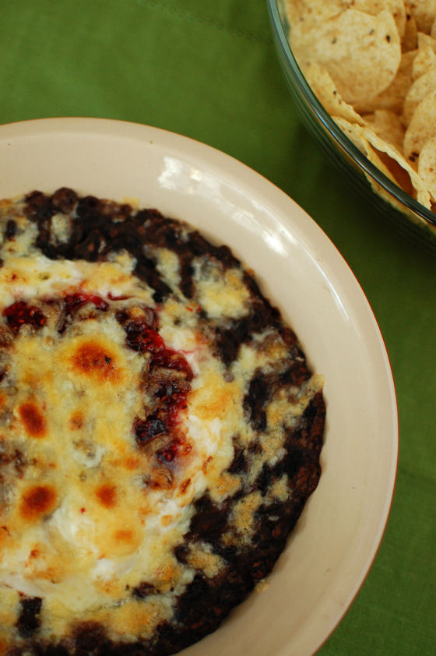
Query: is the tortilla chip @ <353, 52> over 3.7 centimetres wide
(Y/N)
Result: Y
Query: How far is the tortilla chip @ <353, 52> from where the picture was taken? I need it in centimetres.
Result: 46 centimetres
